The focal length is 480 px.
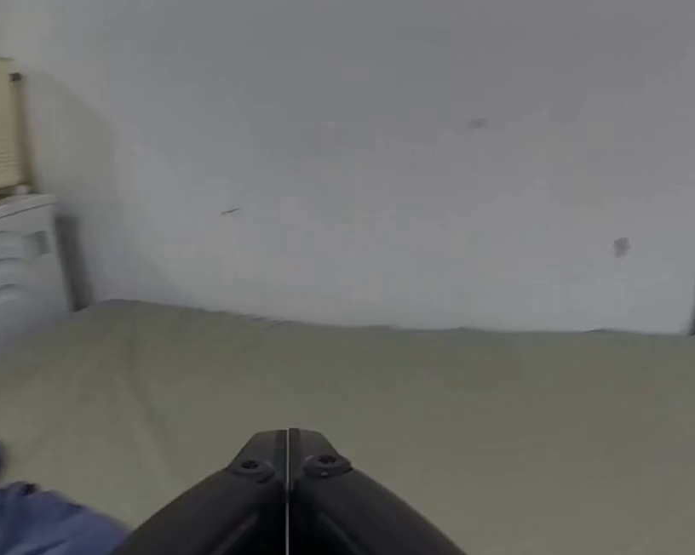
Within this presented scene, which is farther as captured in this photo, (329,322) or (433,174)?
(329,322)

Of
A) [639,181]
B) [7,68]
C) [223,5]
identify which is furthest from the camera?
[7,68]

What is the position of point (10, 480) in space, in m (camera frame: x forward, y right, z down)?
(0.579, -0.501, 0.329)

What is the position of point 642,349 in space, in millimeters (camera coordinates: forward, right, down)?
(926, 639, 165)

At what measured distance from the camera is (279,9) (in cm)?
106.4

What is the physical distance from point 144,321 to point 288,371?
0.503m

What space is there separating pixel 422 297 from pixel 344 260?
0.218m

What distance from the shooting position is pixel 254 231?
128.0 centimetres

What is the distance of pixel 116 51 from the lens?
122.5cm

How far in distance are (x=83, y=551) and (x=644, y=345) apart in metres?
1.089

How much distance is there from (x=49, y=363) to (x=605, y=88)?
1.394 meters

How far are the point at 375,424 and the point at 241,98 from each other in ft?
2.852

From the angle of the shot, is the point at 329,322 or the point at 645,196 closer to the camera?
the point at 645,196

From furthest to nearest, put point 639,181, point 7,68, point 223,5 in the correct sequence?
point 7,68, point 223,5, point 639,181

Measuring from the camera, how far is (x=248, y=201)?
125.8 cm

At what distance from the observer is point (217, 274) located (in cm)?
135.9

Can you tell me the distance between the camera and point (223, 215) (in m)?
1.294

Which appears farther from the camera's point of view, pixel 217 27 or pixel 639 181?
pixel 217 27

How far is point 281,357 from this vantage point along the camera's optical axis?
3.304 ft

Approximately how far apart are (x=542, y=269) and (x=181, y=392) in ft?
2.749

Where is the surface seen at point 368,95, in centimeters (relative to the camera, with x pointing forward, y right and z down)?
(108.2, 5.5, -42.5)

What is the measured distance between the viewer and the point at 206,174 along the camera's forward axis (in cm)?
126.7

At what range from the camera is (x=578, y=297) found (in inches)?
42.81
